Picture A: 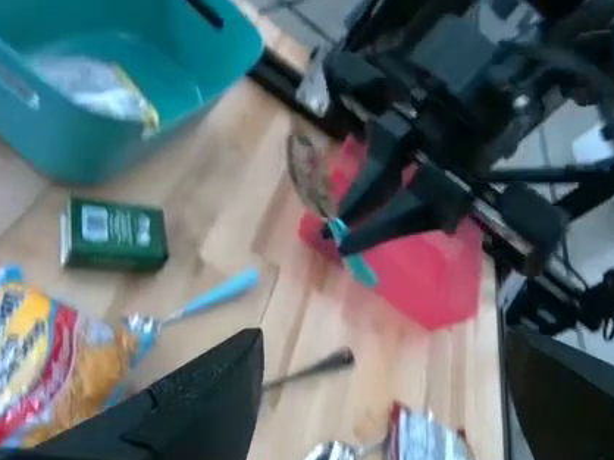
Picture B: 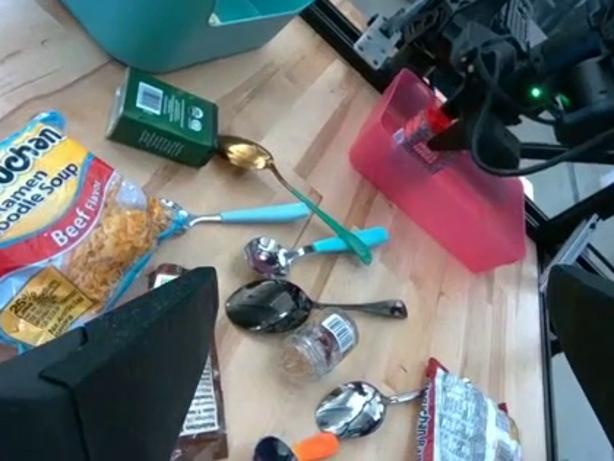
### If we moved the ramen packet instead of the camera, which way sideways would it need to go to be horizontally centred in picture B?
Right

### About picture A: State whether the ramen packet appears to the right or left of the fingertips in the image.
Right

